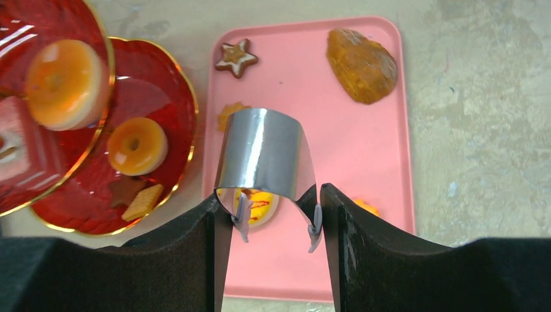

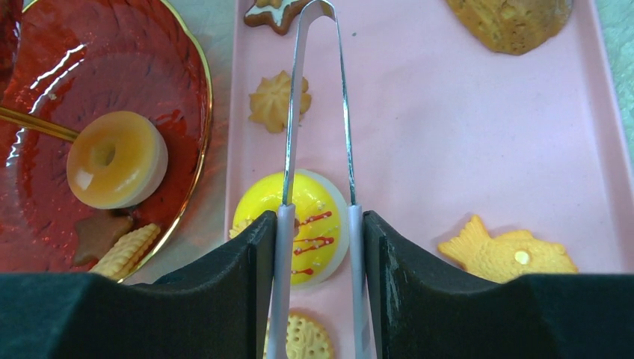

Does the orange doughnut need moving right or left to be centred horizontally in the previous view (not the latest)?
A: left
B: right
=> B
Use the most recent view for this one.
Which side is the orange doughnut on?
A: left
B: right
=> A
